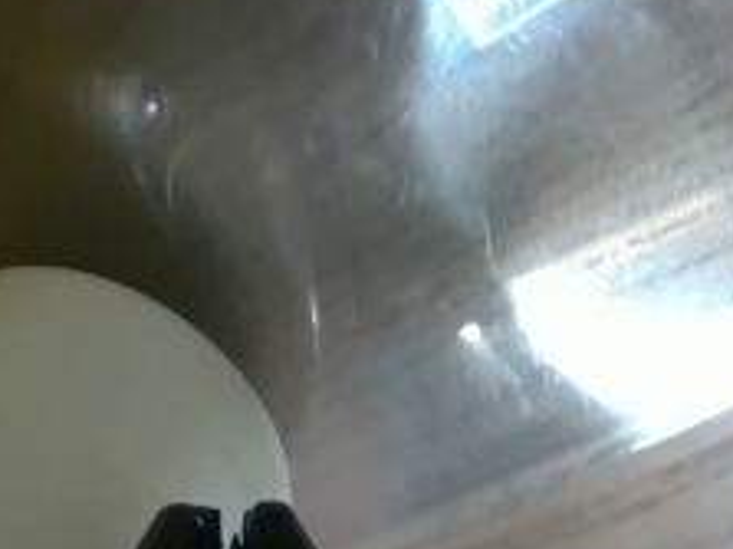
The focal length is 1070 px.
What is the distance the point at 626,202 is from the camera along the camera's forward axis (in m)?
0.137

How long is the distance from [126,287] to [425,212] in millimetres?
42

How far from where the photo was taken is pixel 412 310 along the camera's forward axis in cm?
14.7

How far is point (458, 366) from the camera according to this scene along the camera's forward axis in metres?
0.151

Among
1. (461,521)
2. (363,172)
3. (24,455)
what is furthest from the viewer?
(461,521)

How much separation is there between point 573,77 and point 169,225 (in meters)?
0.055

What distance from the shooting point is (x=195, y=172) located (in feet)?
0.452

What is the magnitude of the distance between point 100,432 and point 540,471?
0.067 metres

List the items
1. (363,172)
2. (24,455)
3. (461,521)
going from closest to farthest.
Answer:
(24,455)
(363,172)
(461,521)

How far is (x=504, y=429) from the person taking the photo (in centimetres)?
15.5

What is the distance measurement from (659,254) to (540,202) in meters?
0.016

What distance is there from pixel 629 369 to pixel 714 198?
1.04 inches

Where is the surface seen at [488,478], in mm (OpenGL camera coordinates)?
(16, -29, -160)

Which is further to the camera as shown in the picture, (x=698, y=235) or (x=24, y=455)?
(x=698, y=235)

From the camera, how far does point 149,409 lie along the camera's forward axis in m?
0.130

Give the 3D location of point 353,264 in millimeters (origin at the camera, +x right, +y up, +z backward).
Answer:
(-2, 2, -143)

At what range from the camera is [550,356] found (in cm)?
14.9

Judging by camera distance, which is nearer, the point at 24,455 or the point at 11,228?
the point at 24,455

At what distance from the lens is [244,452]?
145mm

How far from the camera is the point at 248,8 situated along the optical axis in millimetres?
126

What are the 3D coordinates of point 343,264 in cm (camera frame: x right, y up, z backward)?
(-0.4, 0.2, -14.4)
